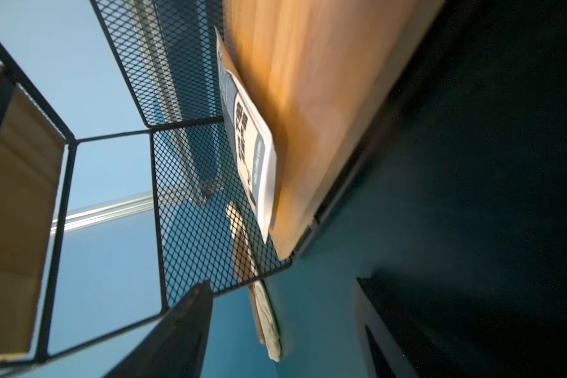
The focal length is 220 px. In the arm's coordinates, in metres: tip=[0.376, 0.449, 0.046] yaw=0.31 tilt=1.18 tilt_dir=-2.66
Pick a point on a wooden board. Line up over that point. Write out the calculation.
Wooden board: pixel (23, 174)
Where the gripper would land: (351, 272)
Gap right in the image ~ -0.126 m
Gap up in the image ~ 0.015 m
Image right, in the arm's axes = (cos(yaw), sin(yaw)) = (cos(0.31), sin(0.31)) = (0.952, 0.305)
Image up, in the arm's axes = (-sin(yaw), cos(yaw)) = (-0.305, 0.952)
Move = gap right * image right + gap up * image up = -0.126 * (0.952, 0.305) + 0.015 * (-0.305, 0.952) = (-0.125, -0.024) m
Goal = tip + move = (0.376, 0.449) + (-0.125, -0.024) = (0.251, 0.425) m
Distance to move = sqrt((-0.125)**2 + (-0.024)**2) = 0.127 m
Lined up already (within 0.02 m)? 0.127 >= 0.02, so no
